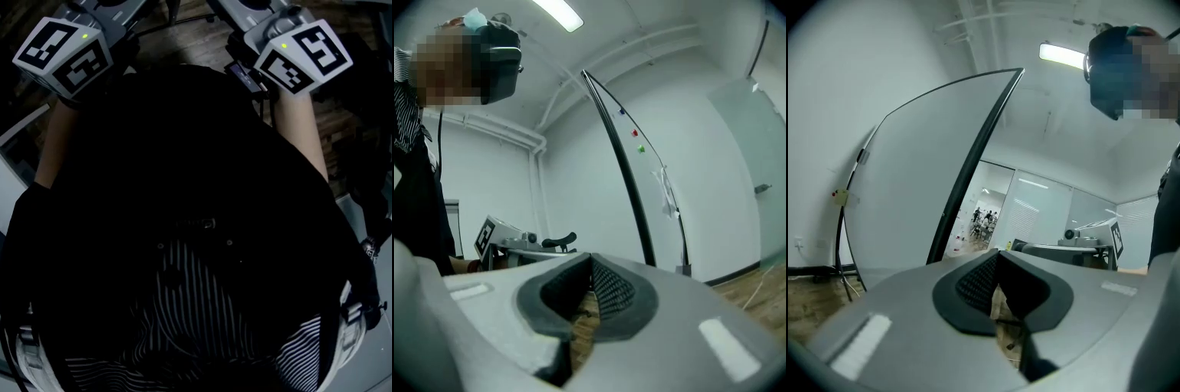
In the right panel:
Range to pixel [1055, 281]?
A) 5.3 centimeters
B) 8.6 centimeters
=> A
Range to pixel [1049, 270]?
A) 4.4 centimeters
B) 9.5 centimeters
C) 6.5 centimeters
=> C
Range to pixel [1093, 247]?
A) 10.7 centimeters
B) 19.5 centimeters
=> A
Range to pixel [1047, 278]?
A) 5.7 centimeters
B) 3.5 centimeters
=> A
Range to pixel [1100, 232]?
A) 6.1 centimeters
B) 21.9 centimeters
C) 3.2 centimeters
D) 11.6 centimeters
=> D
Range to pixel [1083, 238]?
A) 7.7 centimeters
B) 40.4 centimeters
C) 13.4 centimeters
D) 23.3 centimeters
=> C
